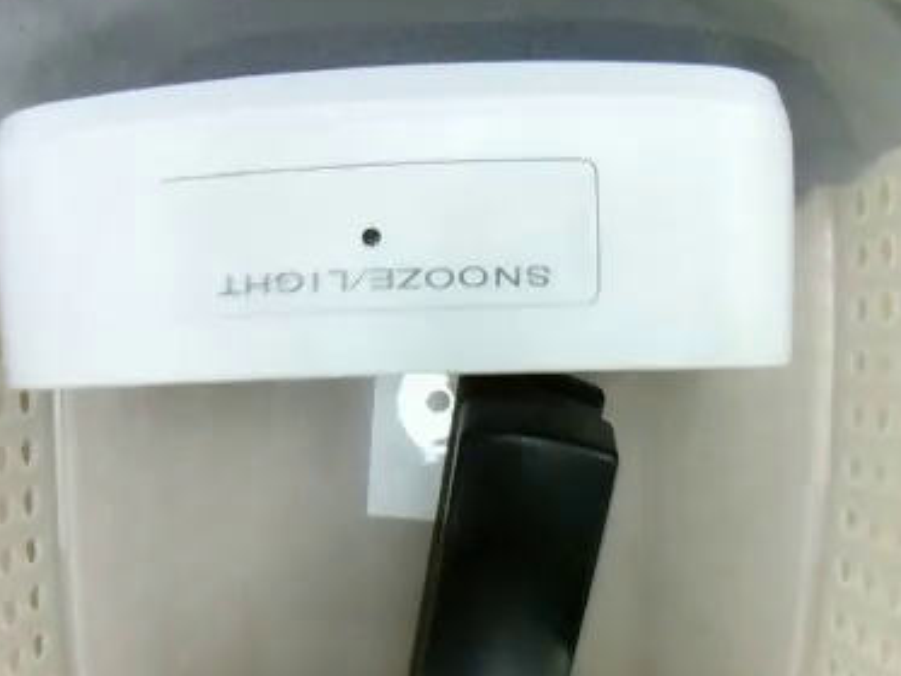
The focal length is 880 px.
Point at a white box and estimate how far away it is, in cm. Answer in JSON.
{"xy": [392, 228], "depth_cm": 12.4}
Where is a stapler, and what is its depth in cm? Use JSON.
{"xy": [498, 638], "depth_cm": 16.3}
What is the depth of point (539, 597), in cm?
16.0
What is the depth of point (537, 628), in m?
0.162
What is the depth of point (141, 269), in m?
0.129
